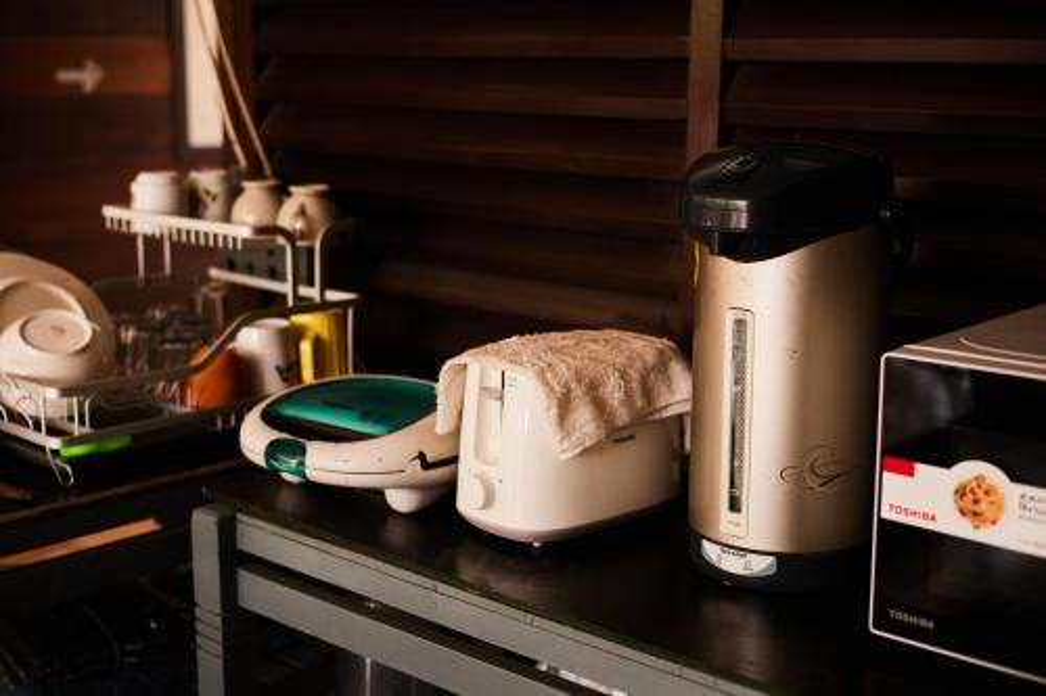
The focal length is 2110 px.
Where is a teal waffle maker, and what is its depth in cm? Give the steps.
Position in the image: (356, 437)
Edge pixels: (243, 421), (457, 452)
Apparent span = √((457 − 243)² + (452 − 421)²) = 216 px
True span ≈ 23.3 cm
Distance = focal length × true span / apparent span = 2110 × 23.3 / 216 = 227.6 cm
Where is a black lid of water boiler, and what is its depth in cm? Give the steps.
Position in the image: (781, 197)
Edge pixels: (683, 210), (892, 182)
Apparent span = √((892 − 683)² + (210 − 182)²) = 211 px
True span ≈ 19.4 cm
Distance = focal length × true span / apparent span = 2110 × 19.4 / 211 = 194.0 cm
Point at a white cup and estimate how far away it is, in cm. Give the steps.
Position in the image: (268, 356)
Edge pixels: (260, 320), (275, 391)
Apparent span = √((275 − 260)² + (391 − 320)²) = 73 px
True span ≈ 9.1 cm
Distance = focal length × true span / apparent span = 2110 × 9.1 / 73 = 263.0 cm
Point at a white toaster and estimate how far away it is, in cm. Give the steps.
Position in the image: (544, 479)
Edge pixels: (459, 448), (676, 488)
Apparent span = √((676 − 459)² + (488 − 448)²) = 221 px
True span ≈ 22.2 cm
Distance = focal length × true span / apparent span = 2110 × 22.2 / 221 = 212.0 cm
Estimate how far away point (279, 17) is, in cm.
293.1
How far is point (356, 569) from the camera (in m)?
2.17
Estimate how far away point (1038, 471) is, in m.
1.79
